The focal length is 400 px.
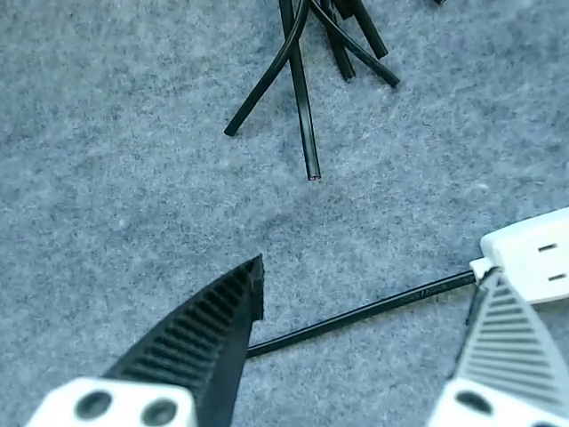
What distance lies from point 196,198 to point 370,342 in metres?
0.103

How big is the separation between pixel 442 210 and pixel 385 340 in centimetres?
6.2

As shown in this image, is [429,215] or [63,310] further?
[63,310]

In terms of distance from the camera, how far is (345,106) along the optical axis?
177 millimetres

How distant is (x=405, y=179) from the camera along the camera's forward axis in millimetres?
174

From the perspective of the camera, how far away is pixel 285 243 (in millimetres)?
182

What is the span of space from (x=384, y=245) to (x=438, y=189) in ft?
0.108

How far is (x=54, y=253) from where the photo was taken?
0.653ft

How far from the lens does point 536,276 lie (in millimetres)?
151

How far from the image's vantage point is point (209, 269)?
7.37 inches

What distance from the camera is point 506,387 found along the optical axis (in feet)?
0.258

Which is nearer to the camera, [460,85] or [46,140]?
[460,85]

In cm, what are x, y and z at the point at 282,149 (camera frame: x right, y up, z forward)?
(-0.1, 2.9, 18.1)

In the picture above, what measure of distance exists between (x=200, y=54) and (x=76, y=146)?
0.245 feet

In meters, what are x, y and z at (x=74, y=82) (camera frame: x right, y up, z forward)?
(-0.101, 0.064, 0.194)

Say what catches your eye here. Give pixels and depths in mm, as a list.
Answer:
- white outlet socket [532,256]: 151 mm

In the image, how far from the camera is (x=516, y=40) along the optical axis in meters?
0.167

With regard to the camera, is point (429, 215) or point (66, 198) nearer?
point (429, 215)
